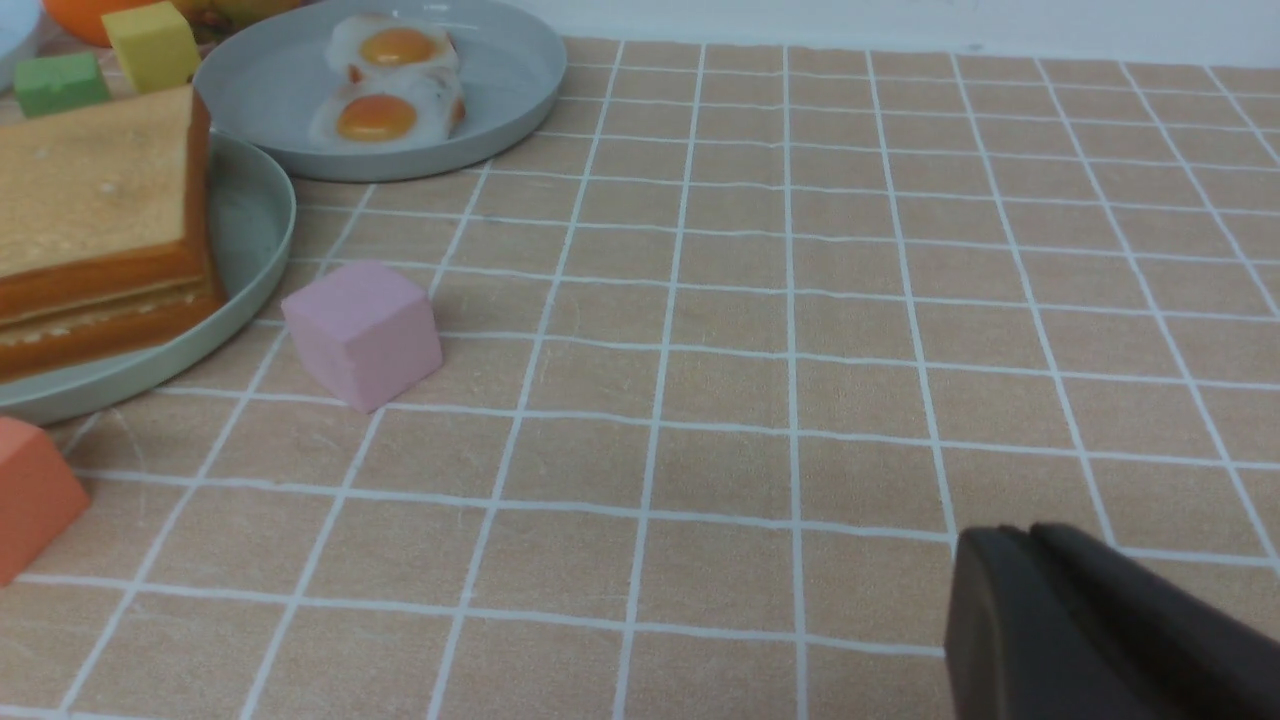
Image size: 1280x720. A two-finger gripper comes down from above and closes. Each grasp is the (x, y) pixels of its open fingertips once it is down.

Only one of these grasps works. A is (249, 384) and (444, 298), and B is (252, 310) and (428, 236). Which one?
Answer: A

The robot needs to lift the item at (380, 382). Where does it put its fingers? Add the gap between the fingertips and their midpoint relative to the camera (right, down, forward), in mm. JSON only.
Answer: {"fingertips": [[269, 363], [471, 338]], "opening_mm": 70, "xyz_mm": [-103, -9, 328]}

